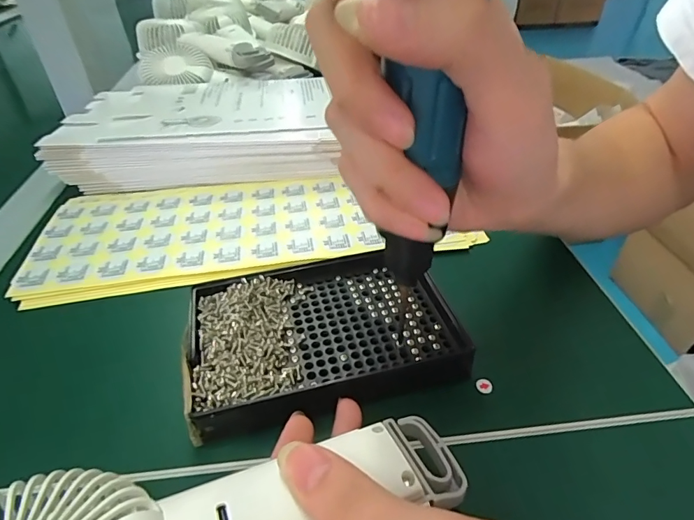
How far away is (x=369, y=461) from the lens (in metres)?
0.163

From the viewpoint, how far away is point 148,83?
0.489 metres

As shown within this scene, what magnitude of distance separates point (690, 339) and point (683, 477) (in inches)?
45.59

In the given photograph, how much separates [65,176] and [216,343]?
257 millimetres

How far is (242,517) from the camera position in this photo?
142 millimetres

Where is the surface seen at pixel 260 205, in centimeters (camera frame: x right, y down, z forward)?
(-7.1, -4.4, 36.0)

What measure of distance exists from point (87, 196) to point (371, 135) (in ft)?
1.070

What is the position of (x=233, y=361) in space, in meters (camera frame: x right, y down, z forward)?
(-0.056, 0.051, 0.220)

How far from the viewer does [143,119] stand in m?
0.397

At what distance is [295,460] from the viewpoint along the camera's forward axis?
0.149 m

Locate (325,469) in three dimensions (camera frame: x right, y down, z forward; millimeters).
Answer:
(-7, 68, 143)

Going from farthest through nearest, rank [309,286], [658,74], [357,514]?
[658,74], [309,286], [357,514]

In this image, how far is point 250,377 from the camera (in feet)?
0.701

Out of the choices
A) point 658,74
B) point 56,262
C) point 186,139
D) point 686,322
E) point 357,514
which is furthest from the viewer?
point 658,74

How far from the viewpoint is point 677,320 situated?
1133mm

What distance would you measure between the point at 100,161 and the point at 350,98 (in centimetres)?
31.5

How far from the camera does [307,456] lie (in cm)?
14.8

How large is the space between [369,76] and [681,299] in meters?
1.313

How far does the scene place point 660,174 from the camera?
296mm

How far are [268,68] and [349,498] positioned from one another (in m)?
0.532

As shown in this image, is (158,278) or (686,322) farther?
(686,322)

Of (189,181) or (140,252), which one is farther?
(189,181)
